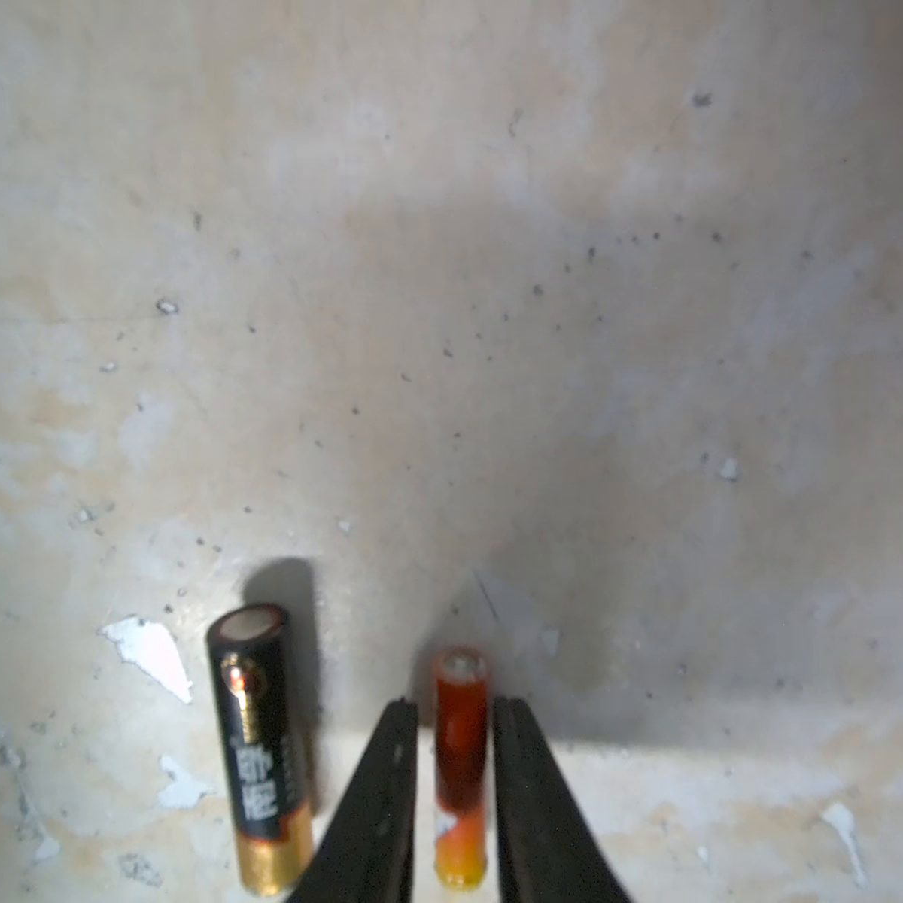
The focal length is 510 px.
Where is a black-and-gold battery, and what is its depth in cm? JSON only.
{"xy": [260, 743], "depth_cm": 8.7}
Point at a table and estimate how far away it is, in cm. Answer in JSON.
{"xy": [712, 392], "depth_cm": 8.6}
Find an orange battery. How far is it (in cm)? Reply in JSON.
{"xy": [461, 751], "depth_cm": 8.9}
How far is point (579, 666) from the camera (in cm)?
9.6
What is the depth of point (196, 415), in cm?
8.9
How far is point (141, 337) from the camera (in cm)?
8.7
